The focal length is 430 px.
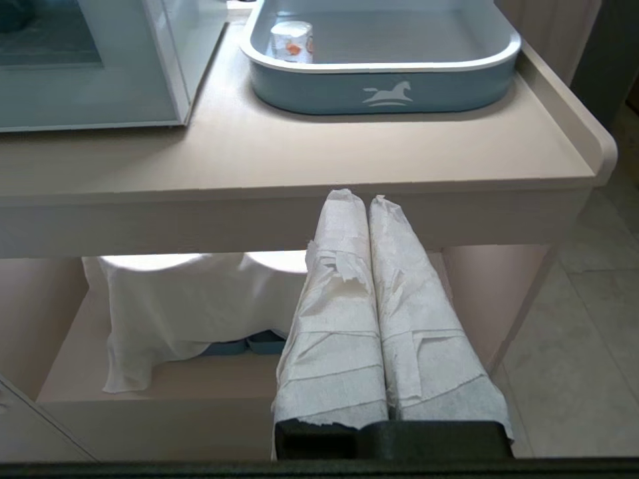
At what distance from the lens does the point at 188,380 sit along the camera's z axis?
2.628 ft

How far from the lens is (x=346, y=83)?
18.87 inches

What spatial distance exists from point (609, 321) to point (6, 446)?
5.246ft

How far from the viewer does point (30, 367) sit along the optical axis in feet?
2.56

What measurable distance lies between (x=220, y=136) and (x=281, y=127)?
0.223 feet

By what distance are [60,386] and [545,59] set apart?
124.9 cm

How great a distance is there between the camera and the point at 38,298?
2.644 ft

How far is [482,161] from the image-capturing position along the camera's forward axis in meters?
0.43

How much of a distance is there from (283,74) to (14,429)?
0.89m

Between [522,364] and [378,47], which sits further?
[522,364]

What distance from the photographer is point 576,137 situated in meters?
0.44

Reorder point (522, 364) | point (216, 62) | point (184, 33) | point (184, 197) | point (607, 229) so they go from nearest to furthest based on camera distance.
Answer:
point (184, 197) < point (184, 33) < point (216, 62) < point (522, 364) < point (607, 229)

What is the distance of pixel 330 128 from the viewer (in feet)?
1.59

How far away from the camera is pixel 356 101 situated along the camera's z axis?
0.49m

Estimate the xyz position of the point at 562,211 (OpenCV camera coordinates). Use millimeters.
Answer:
(257, -29, 450)

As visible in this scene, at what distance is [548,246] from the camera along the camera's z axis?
1.638 ft

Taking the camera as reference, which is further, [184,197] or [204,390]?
[204,390]

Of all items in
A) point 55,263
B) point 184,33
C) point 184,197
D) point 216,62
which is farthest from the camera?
point 55,263

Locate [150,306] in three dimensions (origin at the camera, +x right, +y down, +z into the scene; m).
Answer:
(-0.280, 0.111, 0.724)

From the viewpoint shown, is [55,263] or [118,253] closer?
[118,253]

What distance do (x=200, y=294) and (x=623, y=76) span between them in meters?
1.86

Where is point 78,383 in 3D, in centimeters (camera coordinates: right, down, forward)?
(-44.7, 26.8, 80.9)

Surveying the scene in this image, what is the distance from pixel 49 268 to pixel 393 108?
725mm
